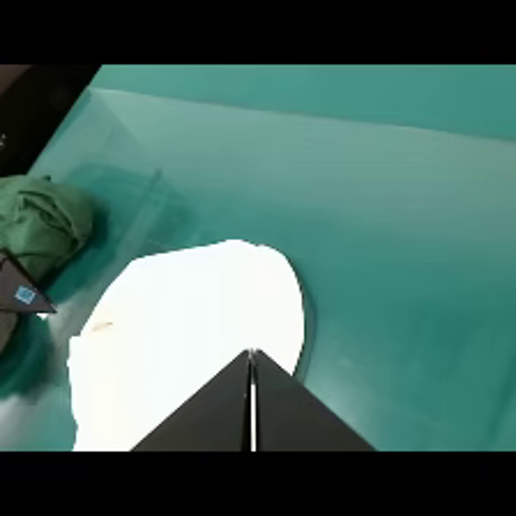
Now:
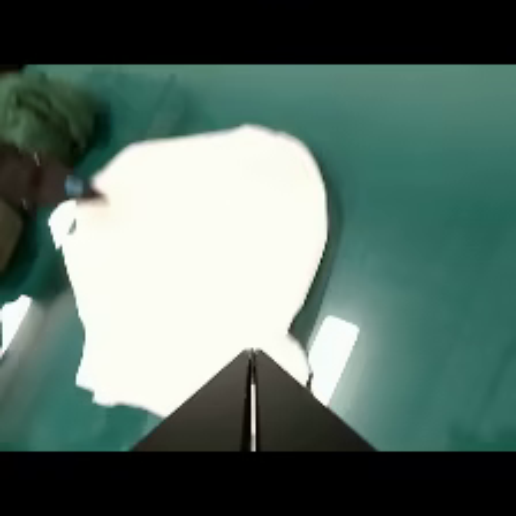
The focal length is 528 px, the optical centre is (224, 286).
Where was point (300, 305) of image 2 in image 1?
hidden
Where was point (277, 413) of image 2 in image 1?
on the gripper
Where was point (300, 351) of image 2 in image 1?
hidden
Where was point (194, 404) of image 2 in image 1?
on the gripper
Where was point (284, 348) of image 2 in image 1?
hidden
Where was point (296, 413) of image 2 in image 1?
on the gripper
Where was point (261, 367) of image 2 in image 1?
on the gripper
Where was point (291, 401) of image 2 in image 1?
on the gripper
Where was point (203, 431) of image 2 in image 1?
on the gripper
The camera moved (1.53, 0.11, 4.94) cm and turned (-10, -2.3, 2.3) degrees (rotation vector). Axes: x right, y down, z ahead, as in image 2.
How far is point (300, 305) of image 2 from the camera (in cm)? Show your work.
Match in image 1: hidden, so can't triangulate
Depth by eye ≈ 51.6 cm
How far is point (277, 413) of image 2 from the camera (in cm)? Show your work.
Match in image 1: it moves with the camera, so can't triangulate
Depth by eye ≈ 12.0 cm
